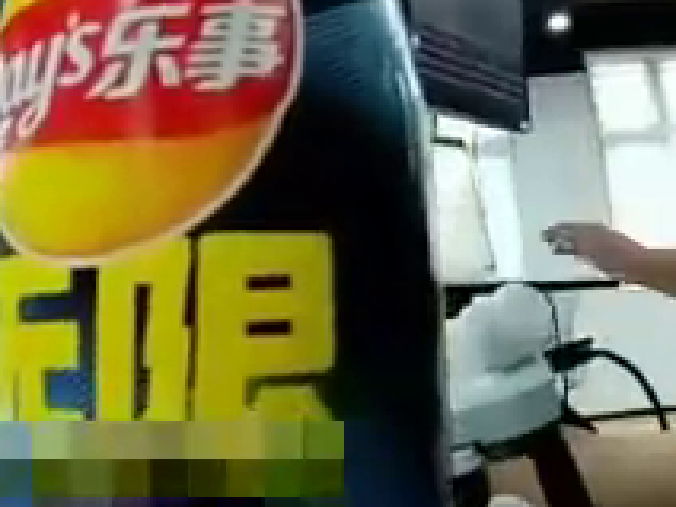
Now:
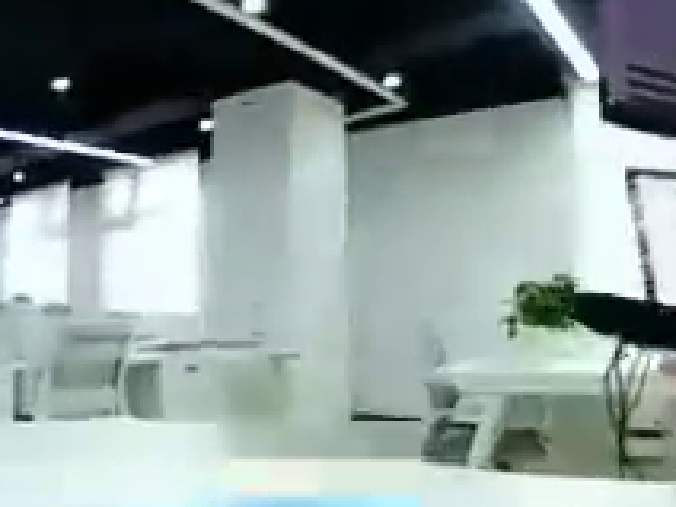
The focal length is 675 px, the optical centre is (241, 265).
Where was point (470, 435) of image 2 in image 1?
hidden
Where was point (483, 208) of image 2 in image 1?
hidden
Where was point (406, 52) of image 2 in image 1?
hidden
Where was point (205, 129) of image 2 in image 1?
out of view
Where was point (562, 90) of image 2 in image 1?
hidden
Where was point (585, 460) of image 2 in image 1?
hidden
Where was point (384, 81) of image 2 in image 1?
hidden
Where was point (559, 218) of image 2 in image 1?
hidden
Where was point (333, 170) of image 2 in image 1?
hidden
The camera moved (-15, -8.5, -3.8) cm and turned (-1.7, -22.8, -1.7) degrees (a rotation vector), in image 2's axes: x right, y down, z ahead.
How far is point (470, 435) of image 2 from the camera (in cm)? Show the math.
Match in image 1: hidden, so can't triangulate
Depth ≈ 244.8 cm
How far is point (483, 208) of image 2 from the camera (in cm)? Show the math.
Match in image 1: hidden, so can't triangulate
Depth ≈ 486.1 cm
